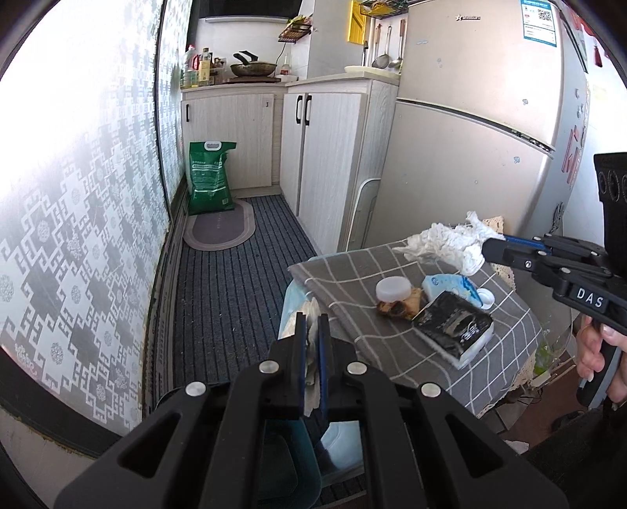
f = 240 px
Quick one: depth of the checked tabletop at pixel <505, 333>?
20.4 cm.

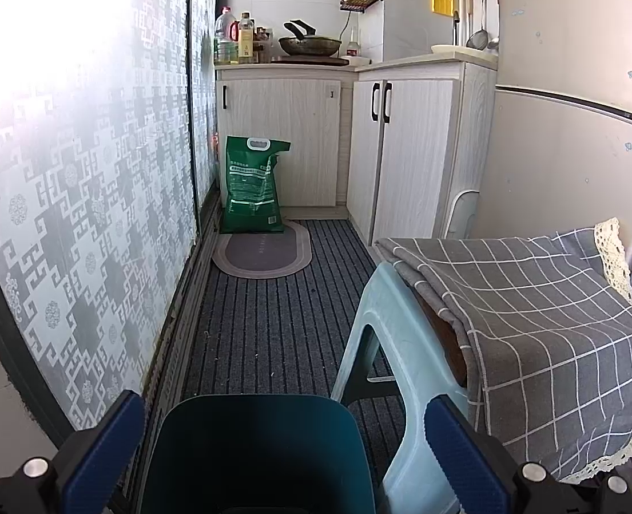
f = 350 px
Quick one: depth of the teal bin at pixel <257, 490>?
46.2 cm.

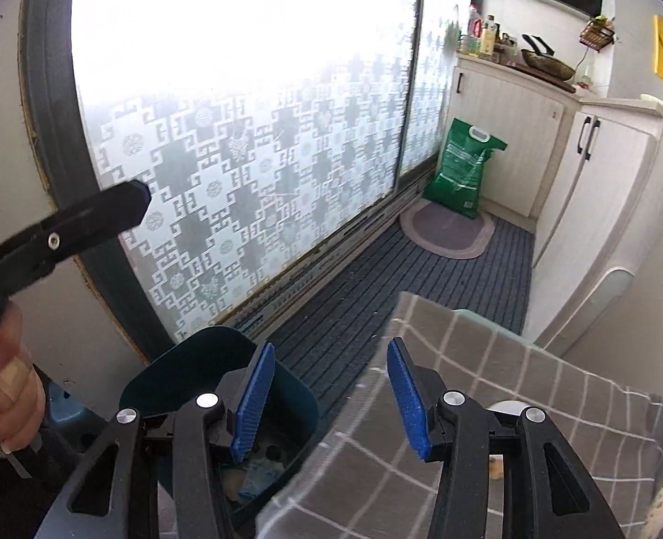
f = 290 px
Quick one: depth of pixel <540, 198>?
104.3 cm.

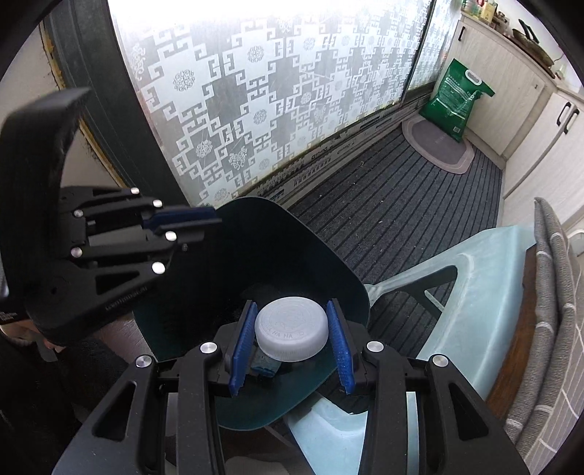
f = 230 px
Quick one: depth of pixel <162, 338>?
22.2 cm.

